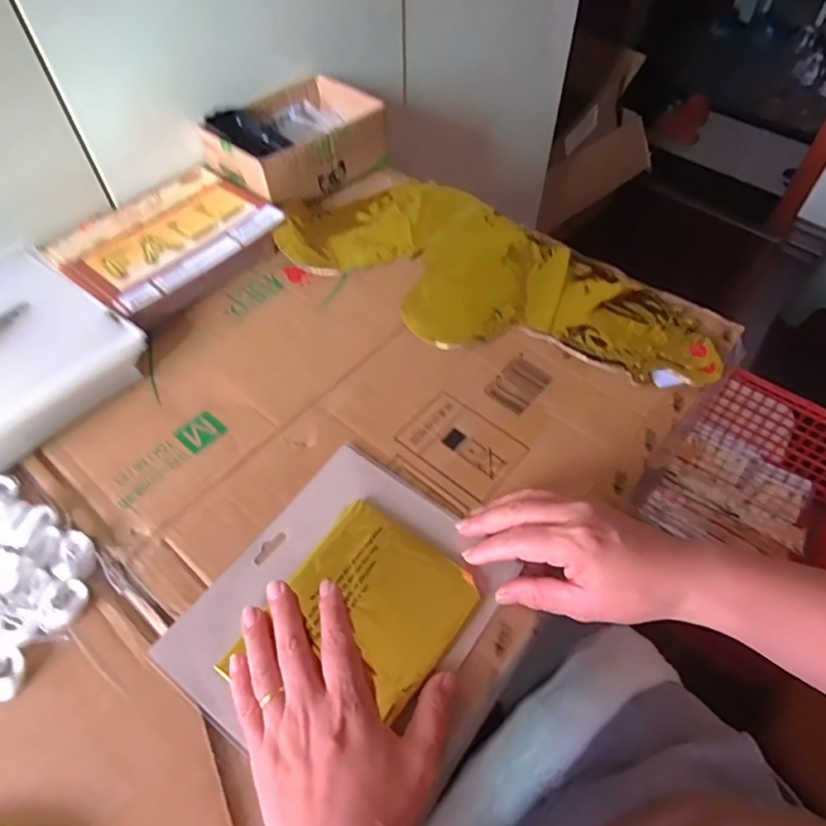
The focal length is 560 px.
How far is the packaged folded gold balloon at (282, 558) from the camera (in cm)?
37.5
